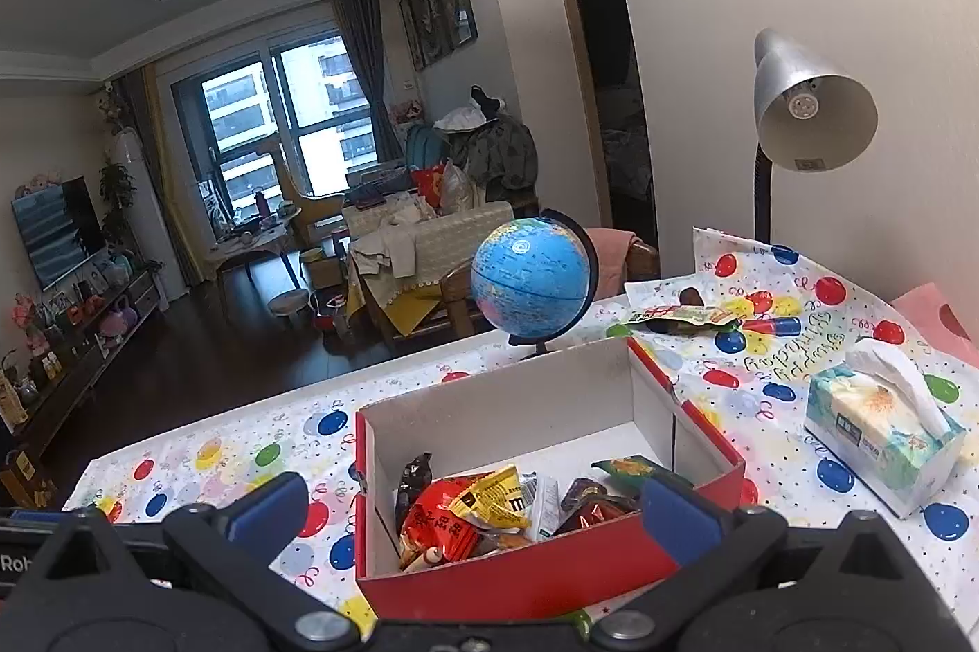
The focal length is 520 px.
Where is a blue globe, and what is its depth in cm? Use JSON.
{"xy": [532, 271], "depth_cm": 54.6}
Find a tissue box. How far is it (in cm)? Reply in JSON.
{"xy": [855, 412], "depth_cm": 38.1}
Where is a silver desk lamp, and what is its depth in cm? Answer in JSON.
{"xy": [817, 118], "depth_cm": 42.1}
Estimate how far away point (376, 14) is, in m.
3.994
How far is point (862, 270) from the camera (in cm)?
68.5
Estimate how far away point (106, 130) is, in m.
3.663
